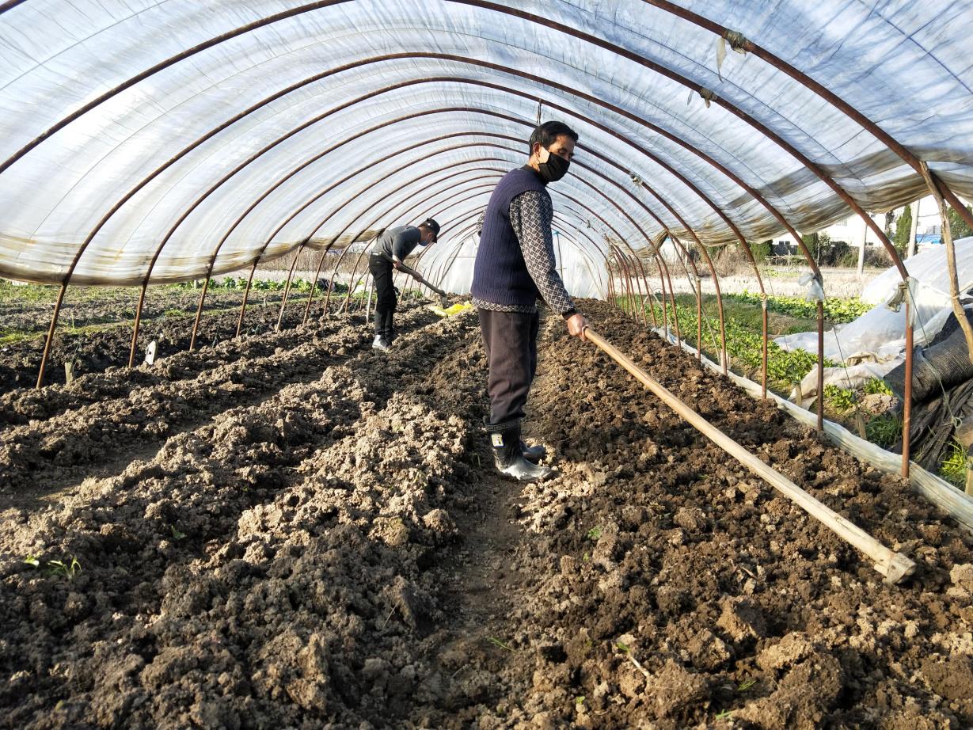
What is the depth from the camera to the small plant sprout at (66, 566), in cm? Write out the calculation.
Edges: (48, 567), (81, 567)
Actual size parallel to the image plane ≈ 13.5 cm
Apparent size = 81 - 48 = 33 px
Focal length ≈ 720 px
Distance = focal length × actual size / apparent size = 720 × 13.5 / 33 = 294.5 cm
